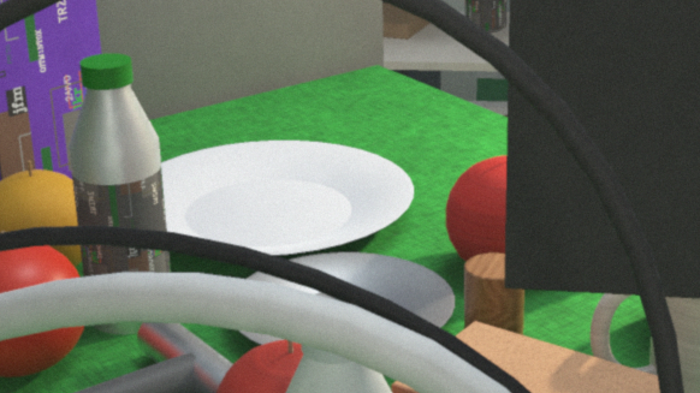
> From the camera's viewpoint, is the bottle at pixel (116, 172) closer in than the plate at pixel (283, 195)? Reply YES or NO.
YES.
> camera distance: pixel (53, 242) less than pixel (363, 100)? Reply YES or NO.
YES.
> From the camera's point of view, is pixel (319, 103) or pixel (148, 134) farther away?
Pixel (319, 103).
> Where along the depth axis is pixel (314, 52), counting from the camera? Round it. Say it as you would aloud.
One hundred thirty-two centimetres.
